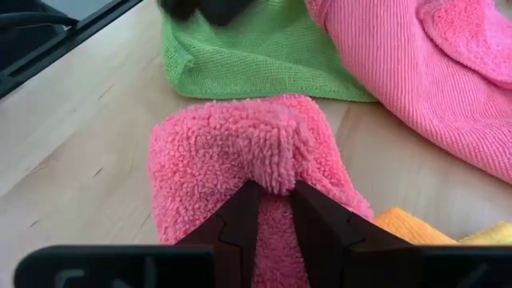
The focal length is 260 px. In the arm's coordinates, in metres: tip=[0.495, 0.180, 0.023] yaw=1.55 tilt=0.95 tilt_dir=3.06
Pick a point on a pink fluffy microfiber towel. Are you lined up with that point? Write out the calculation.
Pink fluffy microfiber towel: pixel (241, 152)
Where the gripper would land, going straight down: (279, 189)
Error right in the image ≈ -0.017 m
Error up in the image ≈ 0.010 m
Image right, in the arm's axes = (cos(yaw), sin(yaw)) = (cos(1.55), sin(1.55)) = (0.021, 1.000)
Image up, in the arm's axes = (-sin(yaw), cos(yaw)) = (-1.000, 0.021)
Move = error right × image right + error up × image up = -0.017 × (0.021, 1.000) + 0.010 × (-1.000, 0.021) = (-0.010, -0.017) m
New position = tip + move = (0.495, 0.180) + (-0.010, -0.017) = (0.485, 0.163) m
Distance to move = √((-0.010)² + (-0.017)²) = 0.01972 m
Lined up (within 0.02 m)? 0.01972 < 0.02, so yes
